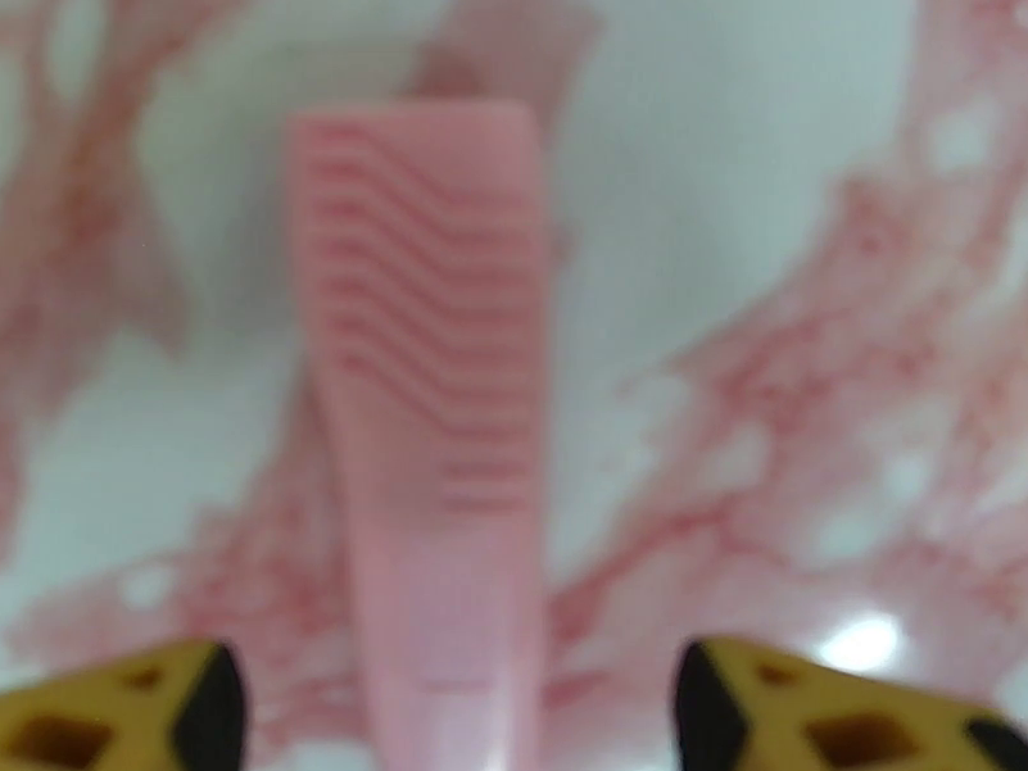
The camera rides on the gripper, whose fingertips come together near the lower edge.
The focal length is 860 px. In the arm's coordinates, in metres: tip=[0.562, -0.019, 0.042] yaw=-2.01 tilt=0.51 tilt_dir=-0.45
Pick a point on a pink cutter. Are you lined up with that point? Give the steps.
Pink cutter: pixel (417, 445)
Going straight down, the gripper lands at: (473, 589)
Offset right in the picture: about -0.008 m
Offset up in the picture: about 0.024 m
Picture right, in the arm's axes = (cos(yaw), sin(yaw)) = (cos(-2.01), sin(-2.01)) = (-0.425, -0.905)
Picture up, in the arm's axes = (-sin(yaw), cos(yaw)) = (0.905, -0.425)
Move = offset right * picture right + offset up * picture up = -0.008 * (-0.425, -0.905) + 0.024 * (0.905, -0.425) = (0.025, -0.003) m
Target = tip + move = (0.562, -0.019) + (0.025, -0.003) = (0.587, -0.022) m
Distance to move = sqrt(0.025^2 + (-0.003)^2) = 0.025 m
Lined up (within 0.02 m)? 0.025 >= 0.02, so no
